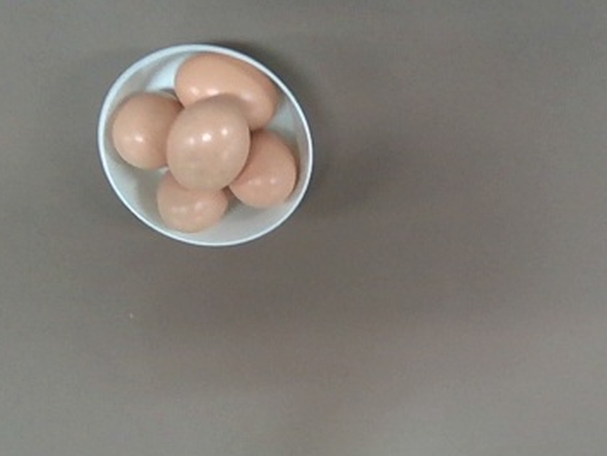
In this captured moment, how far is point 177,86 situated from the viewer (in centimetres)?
37.4

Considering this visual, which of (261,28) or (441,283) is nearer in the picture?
(261,28)

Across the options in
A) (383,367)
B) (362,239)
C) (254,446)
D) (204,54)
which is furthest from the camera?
(254,446)

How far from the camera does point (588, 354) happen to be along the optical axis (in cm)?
49.8

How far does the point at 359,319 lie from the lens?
1.596 feet

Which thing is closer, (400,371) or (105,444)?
(400,371)

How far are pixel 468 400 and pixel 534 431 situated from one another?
0.07 m

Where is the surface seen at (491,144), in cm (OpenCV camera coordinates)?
(11.9, -5.3, 41.9)

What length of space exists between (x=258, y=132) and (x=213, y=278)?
12.7cm

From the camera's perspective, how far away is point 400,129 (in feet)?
1.37

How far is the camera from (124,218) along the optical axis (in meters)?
0.45

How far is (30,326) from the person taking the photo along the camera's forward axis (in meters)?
0.50

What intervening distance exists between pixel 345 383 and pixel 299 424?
5.8cm

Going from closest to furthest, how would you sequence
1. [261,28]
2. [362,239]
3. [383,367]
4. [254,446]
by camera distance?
1. [261,28]
2. [362,239]
3. [383,367]
4. [254,446]

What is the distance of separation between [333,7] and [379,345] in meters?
0.25

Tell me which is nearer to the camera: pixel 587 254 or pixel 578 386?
pixel 587 254

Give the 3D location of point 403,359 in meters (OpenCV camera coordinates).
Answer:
(0.077, 0.101, 0.504)

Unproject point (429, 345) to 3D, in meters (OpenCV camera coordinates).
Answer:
(0.096, 0.090, 0.497)

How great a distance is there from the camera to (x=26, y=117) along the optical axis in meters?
0.42

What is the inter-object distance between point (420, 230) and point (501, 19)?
14.3cm

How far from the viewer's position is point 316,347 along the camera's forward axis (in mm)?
500

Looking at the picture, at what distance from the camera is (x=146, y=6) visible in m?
0.39

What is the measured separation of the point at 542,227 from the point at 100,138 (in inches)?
11.36
